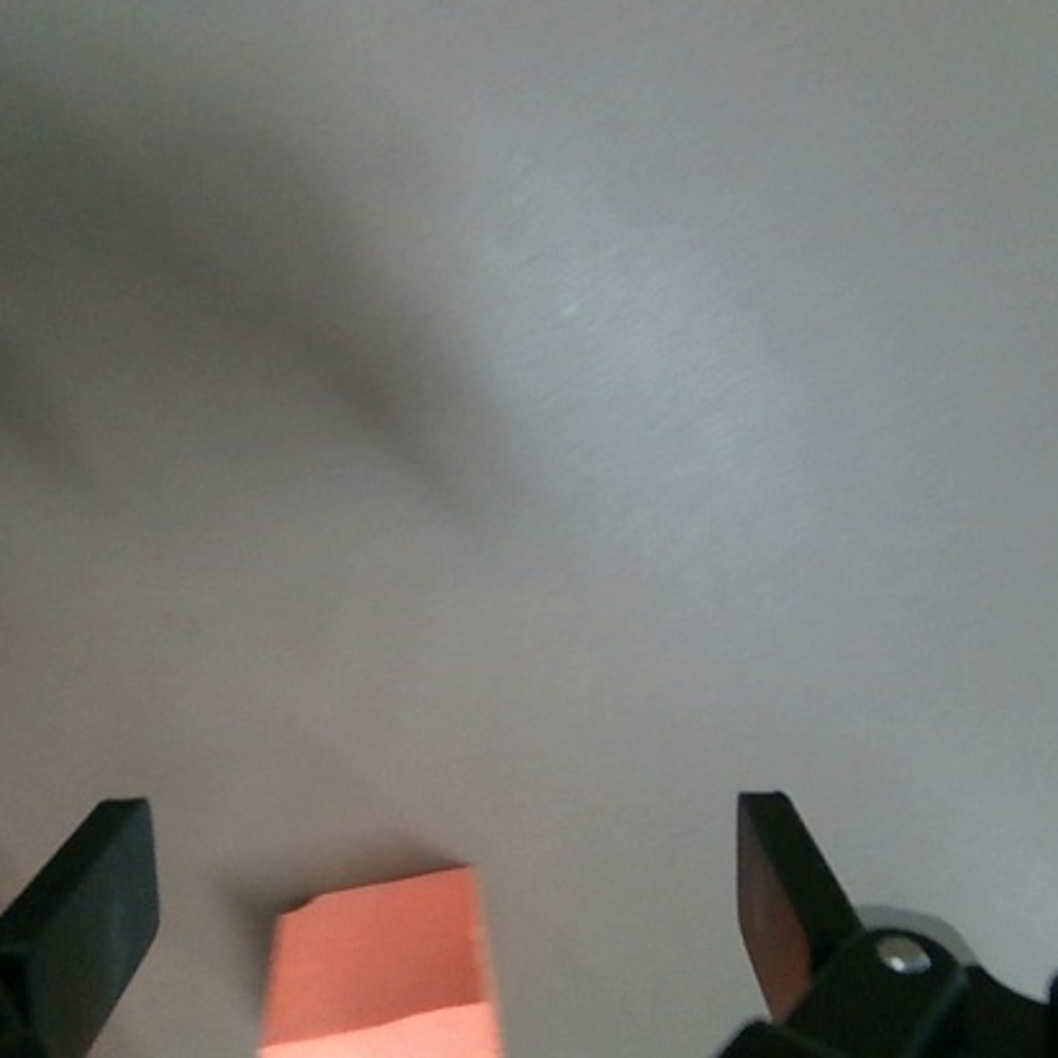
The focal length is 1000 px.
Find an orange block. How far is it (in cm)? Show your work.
Pixel: (375, 967)
Endpoints: (270, 961), (490, 961)
Apparent size = 490 - 270 = 220 px
Actual size ≈ 6.7 cm
Distance = focal length × actual size / apparent size = 1000 × 6.7 / 220 = 30.5 cm
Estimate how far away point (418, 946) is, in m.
0.290
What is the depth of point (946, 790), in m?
0.329
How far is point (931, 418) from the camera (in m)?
0.296
